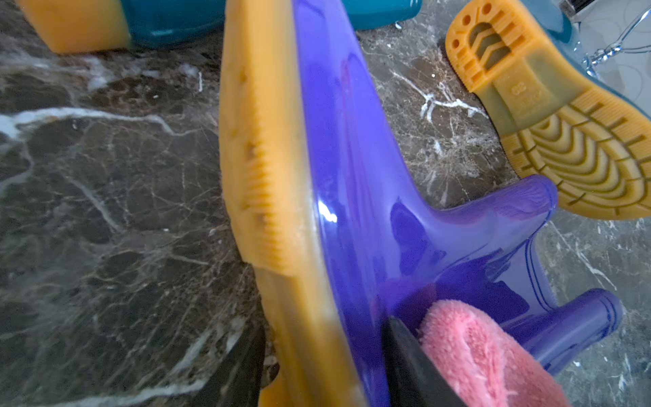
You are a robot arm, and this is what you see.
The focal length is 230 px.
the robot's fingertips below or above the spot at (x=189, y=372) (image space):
Above.
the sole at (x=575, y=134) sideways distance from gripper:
Right 22.2 centimeters.
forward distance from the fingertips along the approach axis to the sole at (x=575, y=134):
14.1 centimeters.
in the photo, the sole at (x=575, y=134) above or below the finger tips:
Above.
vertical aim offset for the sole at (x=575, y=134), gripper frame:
Up 4.8 centimeters.
